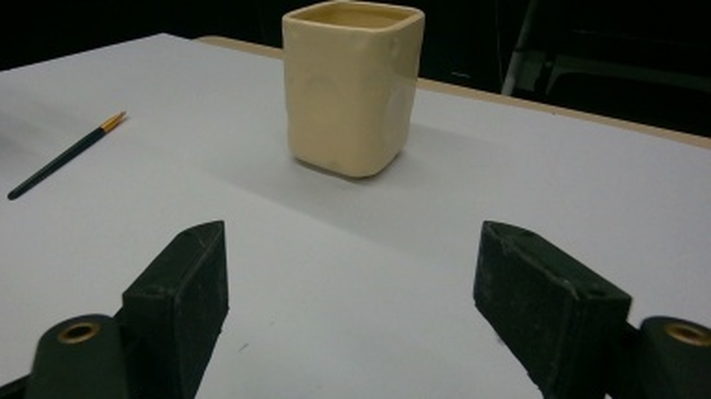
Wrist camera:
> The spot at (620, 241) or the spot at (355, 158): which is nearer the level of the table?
spot at (620, 241)
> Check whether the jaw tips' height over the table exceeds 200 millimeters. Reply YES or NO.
NO
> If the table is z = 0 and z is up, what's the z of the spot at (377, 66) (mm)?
90
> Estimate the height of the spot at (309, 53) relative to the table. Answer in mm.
92
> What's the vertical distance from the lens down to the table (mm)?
169
